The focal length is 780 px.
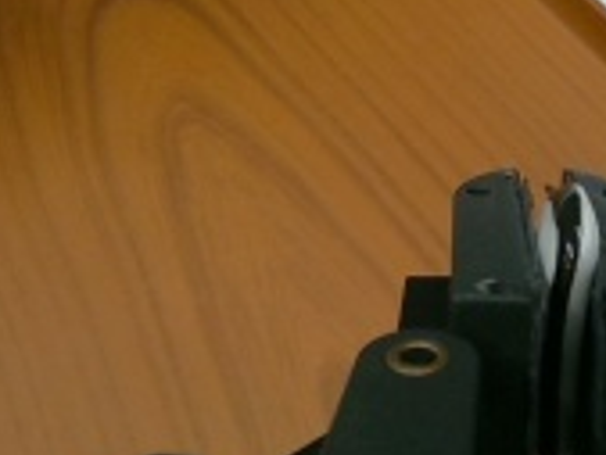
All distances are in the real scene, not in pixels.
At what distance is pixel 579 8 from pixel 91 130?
0.508 feet

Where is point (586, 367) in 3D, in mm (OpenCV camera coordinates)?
(29, 15, 78)

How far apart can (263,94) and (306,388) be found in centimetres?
9.5

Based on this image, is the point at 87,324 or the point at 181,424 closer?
the point at 181,424

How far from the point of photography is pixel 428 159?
215mm

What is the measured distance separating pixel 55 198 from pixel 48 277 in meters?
0.027

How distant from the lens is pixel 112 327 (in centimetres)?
22.1

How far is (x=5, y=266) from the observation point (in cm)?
24.3

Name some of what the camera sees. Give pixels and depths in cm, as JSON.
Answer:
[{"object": "handle", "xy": [568, 284], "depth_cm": 7.9}]

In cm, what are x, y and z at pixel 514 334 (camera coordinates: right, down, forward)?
(2.0, 1.0, 7.4)

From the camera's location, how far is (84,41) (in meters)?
0.281

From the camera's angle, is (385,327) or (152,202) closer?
(385,327)

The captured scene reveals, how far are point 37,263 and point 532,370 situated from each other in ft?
0.623

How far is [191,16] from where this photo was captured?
0.272 meters

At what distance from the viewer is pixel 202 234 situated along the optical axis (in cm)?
22.7

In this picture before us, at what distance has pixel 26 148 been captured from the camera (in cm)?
26.4

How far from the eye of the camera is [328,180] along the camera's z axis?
0.728ft

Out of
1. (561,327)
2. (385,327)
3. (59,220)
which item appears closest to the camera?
(561,327)
